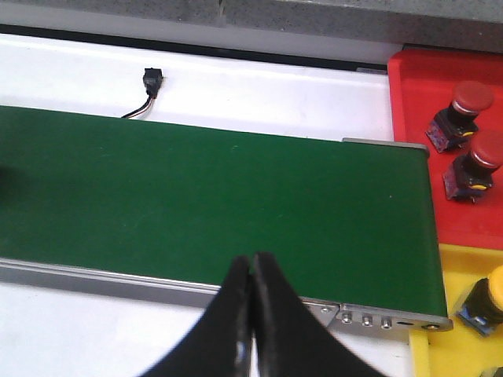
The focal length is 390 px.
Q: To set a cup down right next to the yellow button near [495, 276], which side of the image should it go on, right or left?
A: right
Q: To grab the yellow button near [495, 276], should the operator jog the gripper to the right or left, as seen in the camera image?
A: right
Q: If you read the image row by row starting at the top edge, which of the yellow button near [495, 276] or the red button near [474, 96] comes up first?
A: the red button
